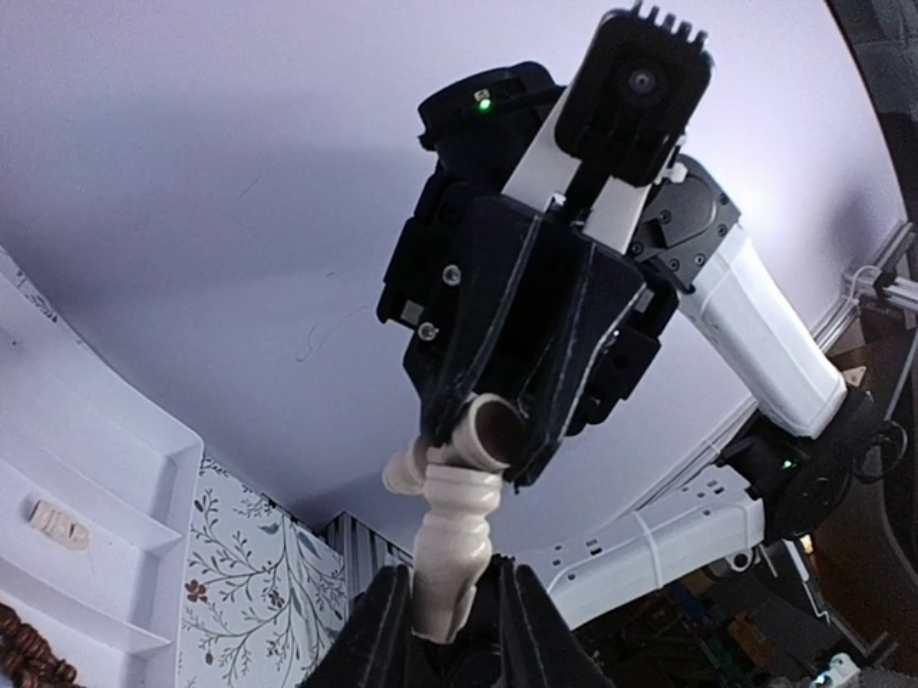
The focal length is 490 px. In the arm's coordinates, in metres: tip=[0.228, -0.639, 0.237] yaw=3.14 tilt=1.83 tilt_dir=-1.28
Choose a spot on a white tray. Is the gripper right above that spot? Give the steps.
White tray: pixel (88, 445)
Spot straight below the gripper: below the picture
Error right in the picture ≈ -0.149 m
Error up in the picture ≈ 0.176 m
Picture right, in the arm's axes = (cos(yaw), sin(yaw)) = (cos(3.14), sin(3.14)) = (-1.000, 0.002)
Picture up, in the arm's axes = (-sin(yaw), cos(yaw)) = (-0.002, -1.000)
Move = error right × picture right + error up × picture up = -0.149 × (-1.000, 0.002) + 0.176 × (-0.002, -1.000) = (0.149, -0.176) m
New position = tip + move = (0.228, -0.639) + (0.149, -0.176) = (0.377, -0.815) m
Distance to move = √(0.149² + (-0.176)²) = 0.231 m
Lined up (within 0.02 m)? 0.231 ≥ 0.02, so no
